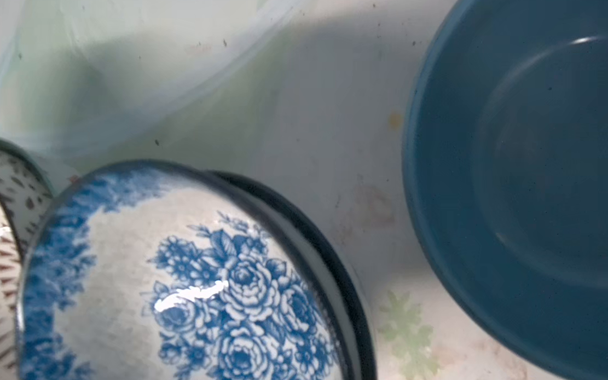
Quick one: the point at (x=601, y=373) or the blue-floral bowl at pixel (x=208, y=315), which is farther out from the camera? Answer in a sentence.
My answer is the blue-floral bowl at pixel (x=208, y=315).
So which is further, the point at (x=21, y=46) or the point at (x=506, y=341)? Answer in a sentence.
I'd go with the point at (x=21, y=46).
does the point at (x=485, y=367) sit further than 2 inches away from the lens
Yep
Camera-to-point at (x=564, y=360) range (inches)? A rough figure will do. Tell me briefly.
Somewhere near 4 inches.
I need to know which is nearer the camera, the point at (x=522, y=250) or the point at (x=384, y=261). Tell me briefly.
the point at (x=522, y=250)
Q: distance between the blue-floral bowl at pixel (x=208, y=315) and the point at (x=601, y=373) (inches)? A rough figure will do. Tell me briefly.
Somewhere around 5 inches.
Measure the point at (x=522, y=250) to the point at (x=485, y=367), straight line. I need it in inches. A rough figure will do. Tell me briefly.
Roughly 2 inches.
